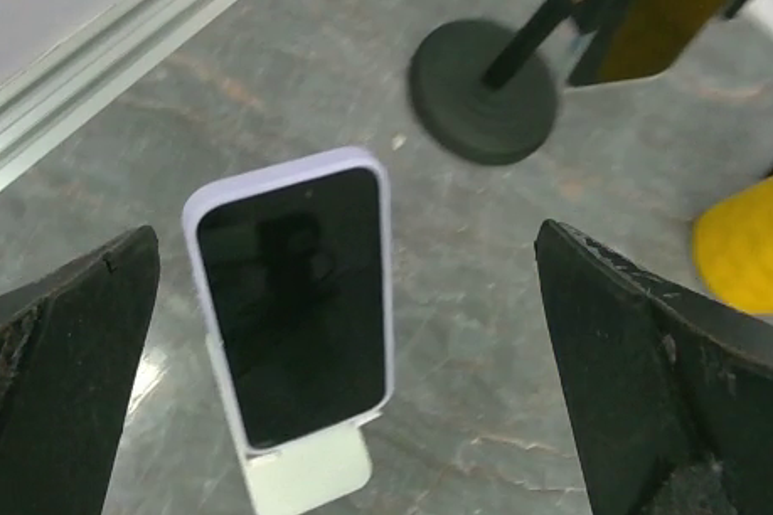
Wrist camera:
Q1. Of the white stand @ [314, 470] and the phone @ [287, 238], which is closer to the fingertips on the gripper?
A1. the phone

Q2. To avoid the pale lavender case @ [320, 165], does the gripper go right or left?
A2. right

Q3. In comparison to the pale lavender case @ [320, 165], how is the white stand @ [314, 470] placed relative to the camera: closer or farther?
A3. farther

Q4. Assuming the pale lavender case @ [320, 165] stays put, should the white stand @ [314, 470] be carried down or up in the picture to reach it?
A4. up

